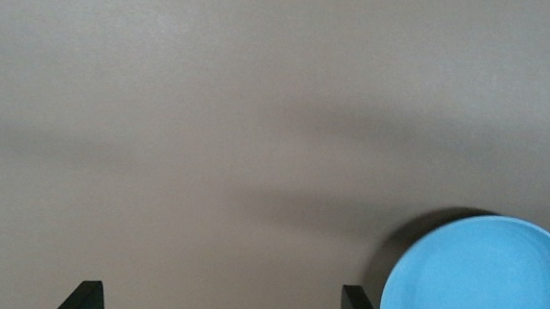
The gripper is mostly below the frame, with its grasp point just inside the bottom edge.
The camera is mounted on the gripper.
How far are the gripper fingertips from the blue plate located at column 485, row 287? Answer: The straight-line distance between the gripper tips and the blue plate located at column 485, row 287 is 36.3 centimetres.
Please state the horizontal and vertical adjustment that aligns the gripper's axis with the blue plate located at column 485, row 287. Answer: The in-plane displacement from the gripper axis to the blue plate located at column 485, row 287 amounts to 25.4 centimetres to the right and 9.9 centimetres down.
